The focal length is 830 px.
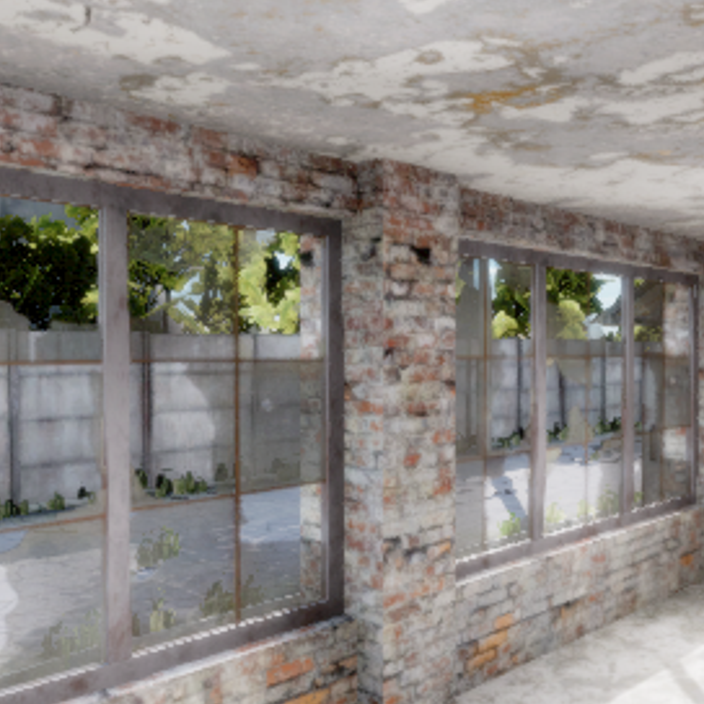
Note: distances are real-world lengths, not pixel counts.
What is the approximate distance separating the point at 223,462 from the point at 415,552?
17189 mm

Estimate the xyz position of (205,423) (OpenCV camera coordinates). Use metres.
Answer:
(-3.47, 1.77, 20.92)

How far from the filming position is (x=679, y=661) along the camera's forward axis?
5528 mm

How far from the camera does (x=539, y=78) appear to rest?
306 centimetres

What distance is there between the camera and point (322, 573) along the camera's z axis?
4632 mm

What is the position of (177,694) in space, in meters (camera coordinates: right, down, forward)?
(-0.77, 1.56, 3.85)

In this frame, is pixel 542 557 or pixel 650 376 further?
pixel 650 376

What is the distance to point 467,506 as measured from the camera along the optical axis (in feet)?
57.8

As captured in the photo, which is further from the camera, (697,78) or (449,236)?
(449,236)

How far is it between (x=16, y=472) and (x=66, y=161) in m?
16.0

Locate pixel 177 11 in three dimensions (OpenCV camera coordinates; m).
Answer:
(-0.51, -1.02, 2.60)

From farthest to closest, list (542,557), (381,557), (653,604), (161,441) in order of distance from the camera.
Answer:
(161,441)
(653,604)
(542,557)
(381,557)

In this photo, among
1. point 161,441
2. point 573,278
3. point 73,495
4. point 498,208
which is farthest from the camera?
point 573,278

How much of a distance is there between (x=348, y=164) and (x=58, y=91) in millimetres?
1549

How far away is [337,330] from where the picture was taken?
4.62 m

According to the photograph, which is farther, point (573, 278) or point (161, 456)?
point (573, 278)

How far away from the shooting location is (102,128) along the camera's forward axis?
11.9 ft

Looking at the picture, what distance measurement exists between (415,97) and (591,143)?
3.67ft

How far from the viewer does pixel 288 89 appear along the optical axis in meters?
3.31

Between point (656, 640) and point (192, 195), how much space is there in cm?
462

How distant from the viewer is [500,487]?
64.3ft

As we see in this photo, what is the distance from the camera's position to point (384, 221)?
14.5 feet

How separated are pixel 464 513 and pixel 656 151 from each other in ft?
44.1
